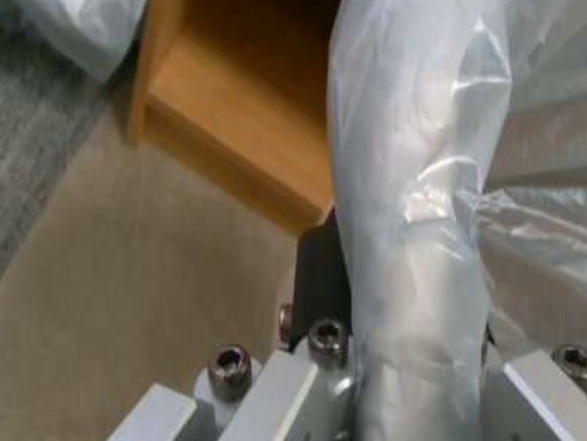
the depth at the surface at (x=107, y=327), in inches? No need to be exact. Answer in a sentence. Seen from the camera, the surface at (x=107, y=327) lies at a depth of 17in.
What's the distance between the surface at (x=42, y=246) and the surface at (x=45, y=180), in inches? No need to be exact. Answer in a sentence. The estimated distance from the surface at (x=45, y=180) to the surface at (x=42, y=246) is 2in.
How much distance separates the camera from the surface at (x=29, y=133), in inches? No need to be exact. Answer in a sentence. The camera sees the surface at (x=29, y=133) at a depth of 19in.
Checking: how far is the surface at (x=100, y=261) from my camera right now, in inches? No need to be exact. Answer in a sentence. The surface at (x=100, y=261) lies at roughly 18in from the camera.
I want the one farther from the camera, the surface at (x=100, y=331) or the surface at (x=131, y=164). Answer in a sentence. Depth comparison of the surface at (x=100, y=331) and the surface at (x=131, y=164): the farther is the surface at (x=131, y=164).
